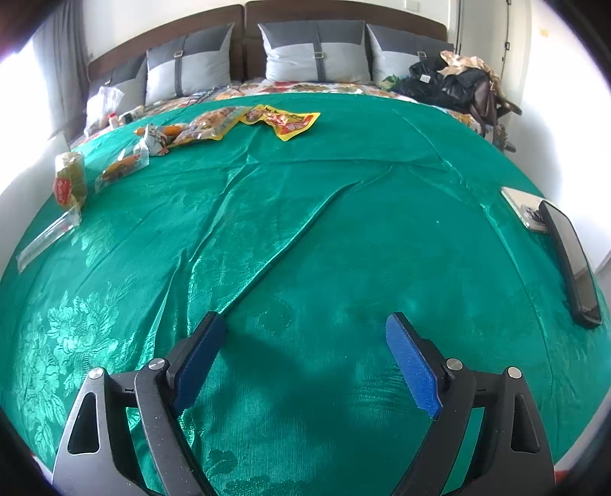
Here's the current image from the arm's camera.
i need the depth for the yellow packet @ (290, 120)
28.1 cm.
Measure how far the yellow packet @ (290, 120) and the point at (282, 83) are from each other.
90.8 cm.
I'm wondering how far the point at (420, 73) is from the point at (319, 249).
126.9 cm.
